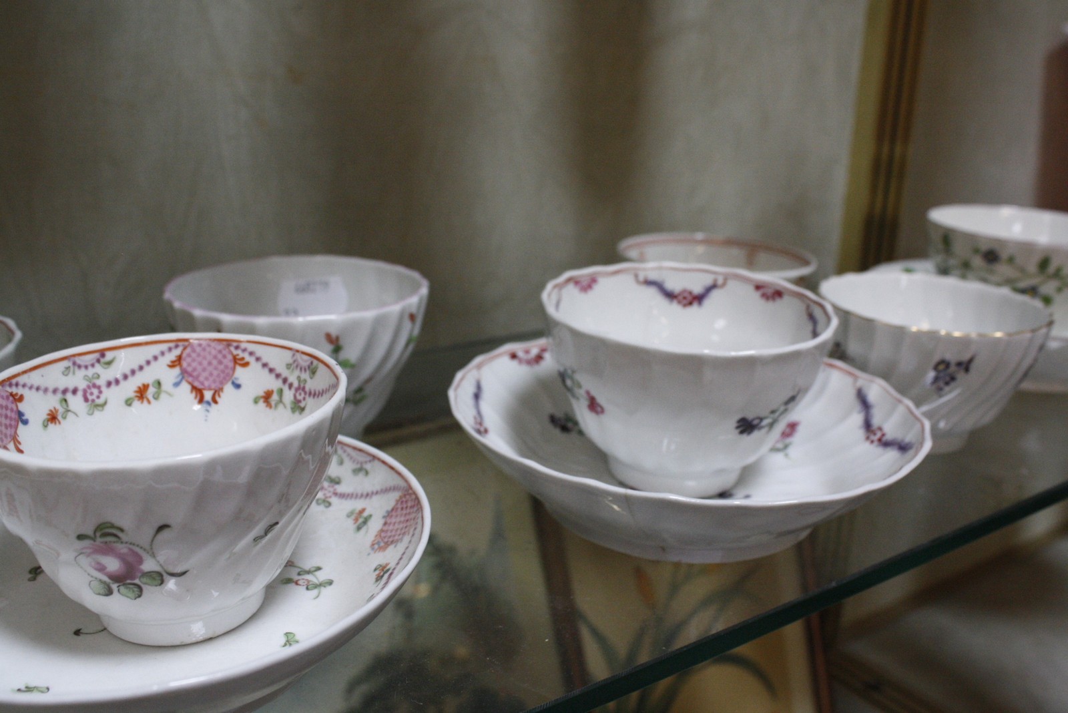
<question>How much farther from the viewer is the surface at column 51, row 119 than the fluted tea bowl at column 683, row 365 in millimeters? A rough figure will do. Leave out the unit.</question>
<answer>62</answer>
<question>Let me know the depth of the surface at column 1028, row 440. In millimeters, please. A rough figure will do. Leave out the unit.</question>
<answer>438</answer>
<question>At what distance from the camera does the surface at column 51, row 377 appear in millimeters? A rough figure will do. Leave out the unit.</question>
<answer>310</answer>
